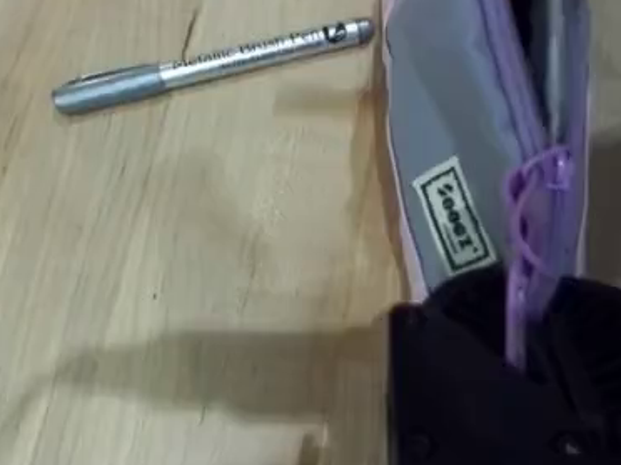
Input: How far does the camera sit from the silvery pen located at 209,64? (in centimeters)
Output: 27.8 cm
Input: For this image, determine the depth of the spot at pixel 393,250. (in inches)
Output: 10.3 in
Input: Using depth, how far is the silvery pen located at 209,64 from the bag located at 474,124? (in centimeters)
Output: 14.0 cm
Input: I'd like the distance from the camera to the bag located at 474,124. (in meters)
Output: 0.183 m
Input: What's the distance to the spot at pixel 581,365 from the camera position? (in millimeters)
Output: 145 mm
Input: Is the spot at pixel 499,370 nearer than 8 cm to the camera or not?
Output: no
